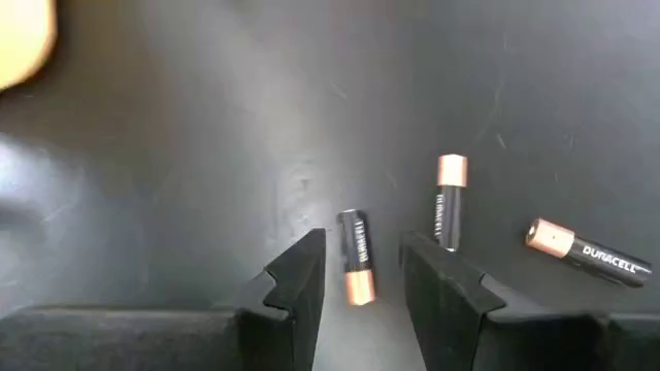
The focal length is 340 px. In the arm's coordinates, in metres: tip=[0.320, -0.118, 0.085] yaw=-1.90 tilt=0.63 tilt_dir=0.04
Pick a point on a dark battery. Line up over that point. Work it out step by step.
Dark battery: at (611, 264)
Going straight down, the gripper lands at: (388, 255)
Offset right in the picture ≈ 0.101 m
Offset up in the picture ≈ -0.006 m
Picture right, in the arm's axes = (cos(yaw), sin(yaw)) = (cos(-1.90), sin(-1.90)) = (-0.323, -0.946)
Picture up, in the arm's axes = (-sin(yaw), cos(yaw)) = (0.946, -0.323)
Move = offset right × picture right + offset up × picture up = 0.101 × (-0.323, -0.946) + (-0.006) × (0.946, -0.323) = (-0.038, -0.094) m
Goal = tip + move = (0.320, -0.118) + (-0.038, -0.094) = (0.282, -0.212) m
Length of the move = √((-0.038)² + (-0.094)²) = 0.101 m
Lined up before moving (within 0.02 m)? 0.101 ≥ 0.02, so no
